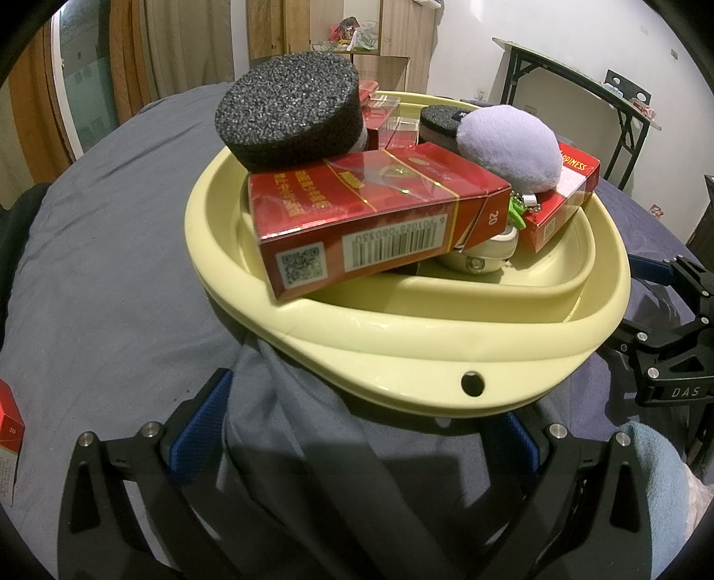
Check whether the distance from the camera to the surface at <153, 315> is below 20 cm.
yes
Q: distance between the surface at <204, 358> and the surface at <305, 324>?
roughly 6.0 cm
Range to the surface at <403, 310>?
roughly 9.2 cm
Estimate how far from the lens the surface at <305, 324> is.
roughly 7.1 cm
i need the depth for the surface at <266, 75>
roughly 8.0 cm
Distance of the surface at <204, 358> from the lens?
roughly 9.9 cm
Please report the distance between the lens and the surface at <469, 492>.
roughly 7.1 cm
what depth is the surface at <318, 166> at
roughly 8.3 cm
